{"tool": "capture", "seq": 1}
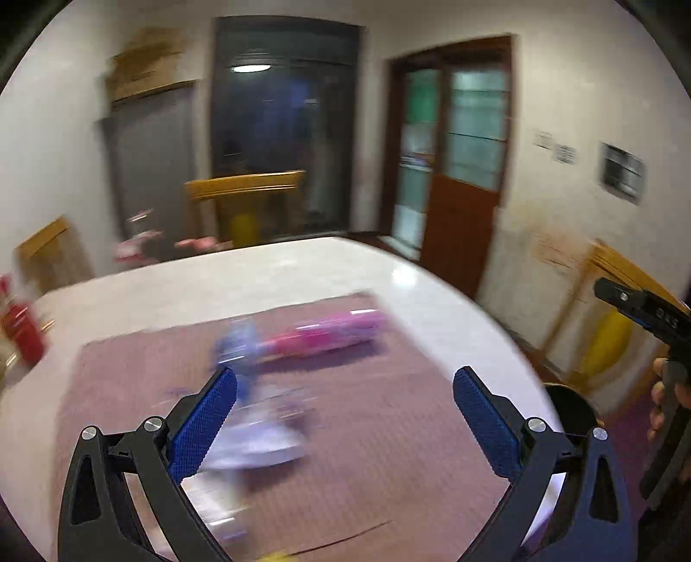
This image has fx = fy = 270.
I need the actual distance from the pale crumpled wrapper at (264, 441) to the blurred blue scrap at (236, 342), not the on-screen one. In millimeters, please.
130
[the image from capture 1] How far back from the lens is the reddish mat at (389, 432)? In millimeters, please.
280
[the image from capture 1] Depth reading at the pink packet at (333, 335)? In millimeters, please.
367
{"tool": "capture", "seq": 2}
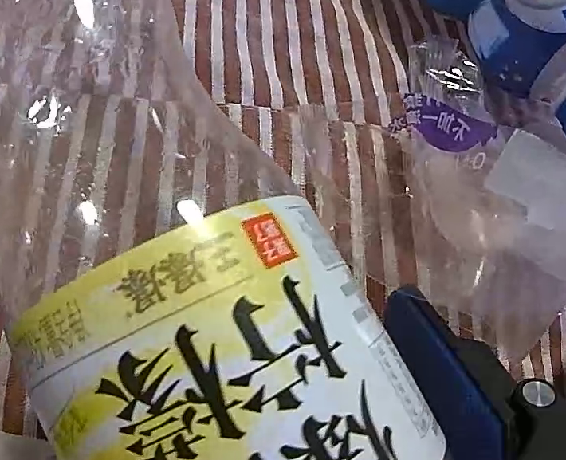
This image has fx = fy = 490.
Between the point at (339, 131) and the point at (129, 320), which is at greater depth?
point at (339, 131)
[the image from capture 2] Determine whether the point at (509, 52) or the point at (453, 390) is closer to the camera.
point at (453, 390)
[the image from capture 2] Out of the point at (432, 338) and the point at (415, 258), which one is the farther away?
point at (415, 258)
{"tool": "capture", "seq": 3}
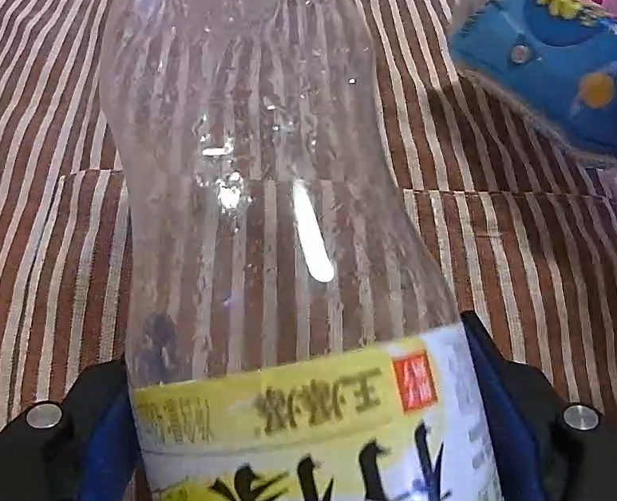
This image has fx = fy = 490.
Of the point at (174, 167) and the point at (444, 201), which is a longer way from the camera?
point at (444, 201)
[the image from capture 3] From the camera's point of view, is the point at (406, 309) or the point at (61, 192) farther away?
point at (61, 192)
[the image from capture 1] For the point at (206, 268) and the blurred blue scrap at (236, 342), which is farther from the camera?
point at (206, 268)
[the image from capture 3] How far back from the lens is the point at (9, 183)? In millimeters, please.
154
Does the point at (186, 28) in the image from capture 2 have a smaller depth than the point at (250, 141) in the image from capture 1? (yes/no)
yes
